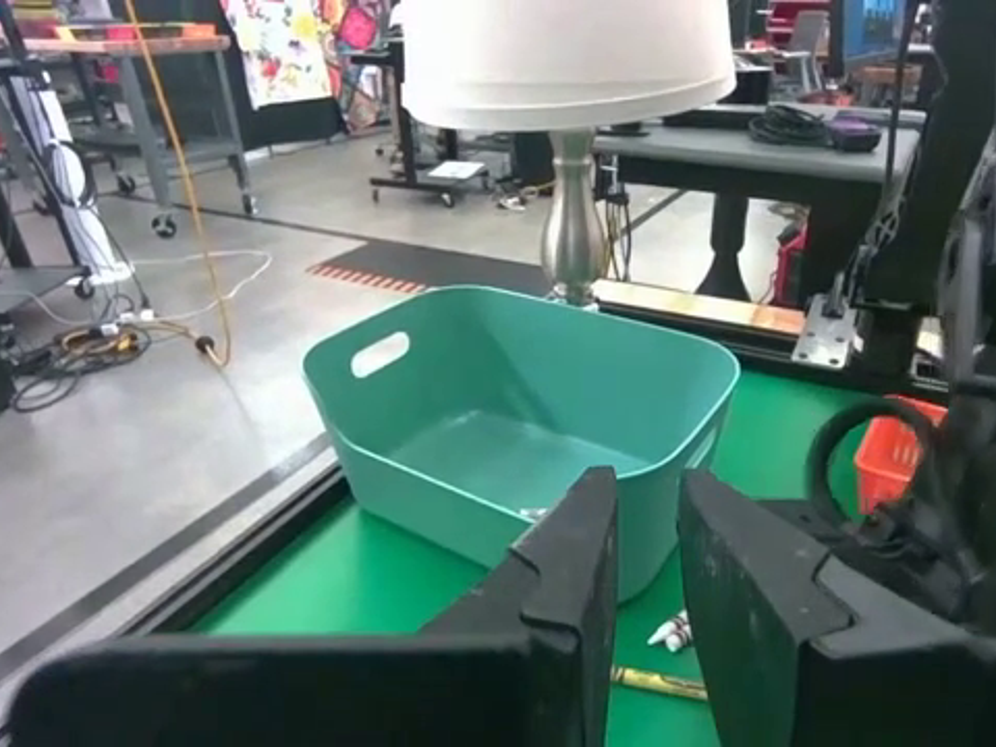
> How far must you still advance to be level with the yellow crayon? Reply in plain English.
19.1 centimeters forward.
